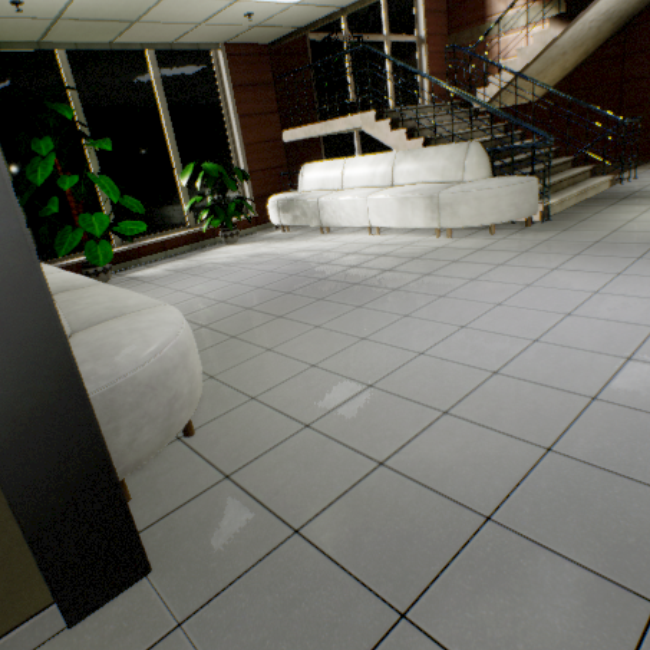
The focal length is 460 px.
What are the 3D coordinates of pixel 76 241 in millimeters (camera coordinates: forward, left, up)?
(5709, 3193, 1070)

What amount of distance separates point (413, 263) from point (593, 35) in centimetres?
750

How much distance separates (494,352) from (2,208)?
103 inches

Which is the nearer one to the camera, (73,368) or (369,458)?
(73,368)

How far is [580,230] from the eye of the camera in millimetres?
5395

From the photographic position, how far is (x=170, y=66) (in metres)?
7.53

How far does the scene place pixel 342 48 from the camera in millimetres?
9187

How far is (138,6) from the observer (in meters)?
5.46

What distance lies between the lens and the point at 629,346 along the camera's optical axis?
9.02ft

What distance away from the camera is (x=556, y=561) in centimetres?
152

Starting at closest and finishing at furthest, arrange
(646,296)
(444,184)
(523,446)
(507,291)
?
(523,446), (646,296), (507,291), (444,184)

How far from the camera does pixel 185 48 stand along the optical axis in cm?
749

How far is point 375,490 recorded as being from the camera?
191 cm

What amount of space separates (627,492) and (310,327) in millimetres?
2406

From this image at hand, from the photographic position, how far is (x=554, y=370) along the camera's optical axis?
2.60m

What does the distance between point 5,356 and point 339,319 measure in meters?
2.78

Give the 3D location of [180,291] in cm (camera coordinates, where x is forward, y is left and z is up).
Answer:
(544, 176, 40)

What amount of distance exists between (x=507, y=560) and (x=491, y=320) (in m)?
2.08

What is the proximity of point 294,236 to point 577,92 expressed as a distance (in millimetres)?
7646

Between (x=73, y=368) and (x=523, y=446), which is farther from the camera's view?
(x=523, y=446)

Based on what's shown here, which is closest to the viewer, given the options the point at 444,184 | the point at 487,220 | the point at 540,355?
the point at 540,355

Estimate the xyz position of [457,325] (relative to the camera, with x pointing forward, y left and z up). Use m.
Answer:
(3.37, -0.94, 0.00)

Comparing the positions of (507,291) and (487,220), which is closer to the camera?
(507,291)
